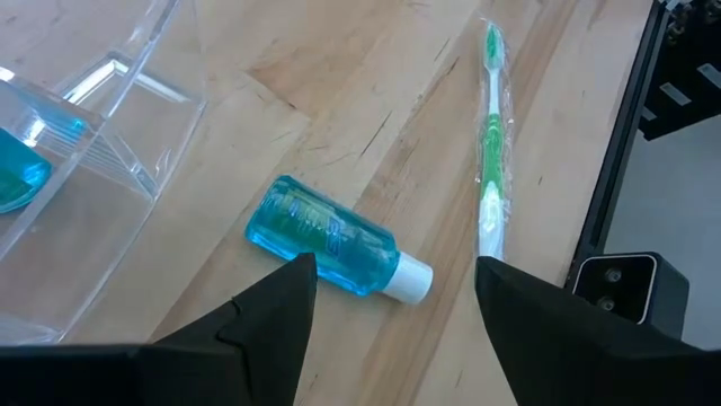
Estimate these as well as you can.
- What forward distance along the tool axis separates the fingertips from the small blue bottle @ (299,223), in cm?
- about 5.7 centimeters
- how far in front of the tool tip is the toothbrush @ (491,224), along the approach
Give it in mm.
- about 98 millimeters
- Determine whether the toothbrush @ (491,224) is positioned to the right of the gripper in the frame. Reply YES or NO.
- YES
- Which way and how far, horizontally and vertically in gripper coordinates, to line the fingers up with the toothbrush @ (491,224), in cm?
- 6.3 centimeters to the right and 2.6 centimeters down
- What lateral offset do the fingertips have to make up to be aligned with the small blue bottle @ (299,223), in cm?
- 4.0 centimeters to the left
